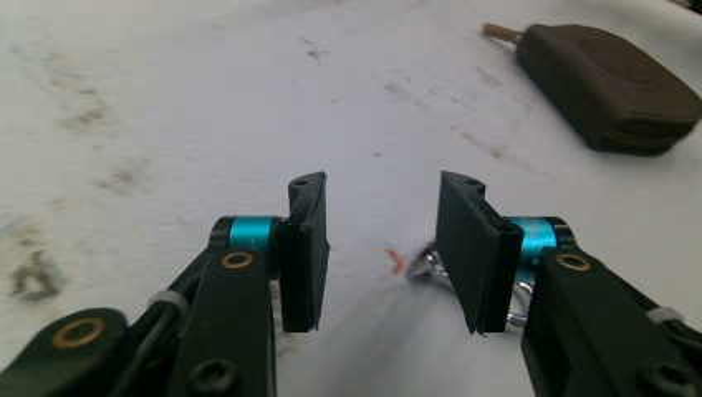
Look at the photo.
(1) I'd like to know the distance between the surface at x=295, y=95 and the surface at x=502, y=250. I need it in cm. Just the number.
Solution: 14.3
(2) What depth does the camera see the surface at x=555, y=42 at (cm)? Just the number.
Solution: 23.5
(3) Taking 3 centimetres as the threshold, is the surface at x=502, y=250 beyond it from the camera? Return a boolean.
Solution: True
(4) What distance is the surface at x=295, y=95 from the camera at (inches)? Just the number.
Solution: 7.3
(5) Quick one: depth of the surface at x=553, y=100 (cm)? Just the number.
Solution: 23.5
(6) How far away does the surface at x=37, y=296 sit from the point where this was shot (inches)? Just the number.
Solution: 4.2
